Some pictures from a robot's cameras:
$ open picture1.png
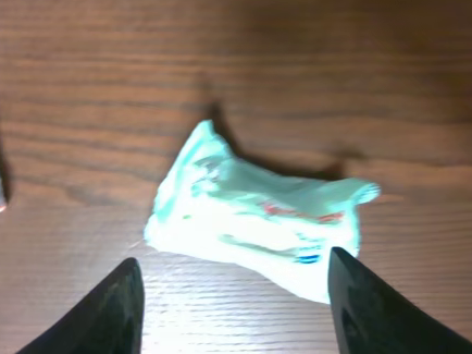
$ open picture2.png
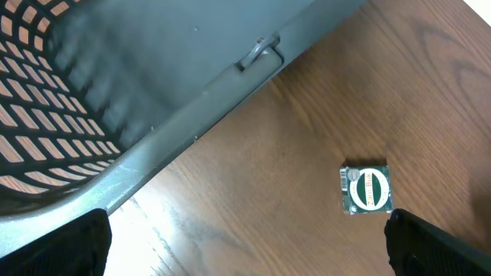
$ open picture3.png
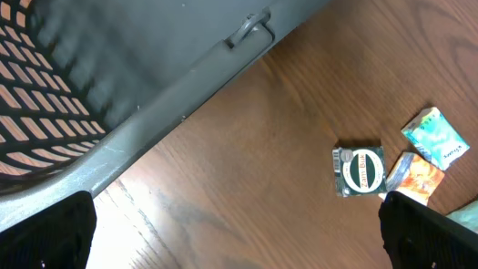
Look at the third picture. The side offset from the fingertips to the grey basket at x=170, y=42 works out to 8.1 centimetres left.
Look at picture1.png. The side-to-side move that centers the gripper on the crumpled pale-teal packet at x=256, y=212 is 1.5 centimetres right.
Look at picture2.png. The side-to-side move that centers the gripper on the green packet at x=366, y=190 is 16.3 centimetres right.
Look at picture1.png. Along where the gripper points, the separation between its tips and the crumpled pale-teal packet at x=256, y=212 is 8.0 centimetres.
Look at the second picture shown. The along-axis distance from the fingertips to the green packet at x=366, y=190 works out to 23.7 centimetres.
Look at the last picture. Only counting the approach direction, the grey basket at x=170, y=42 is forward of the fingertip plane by 29.9 centimetres.
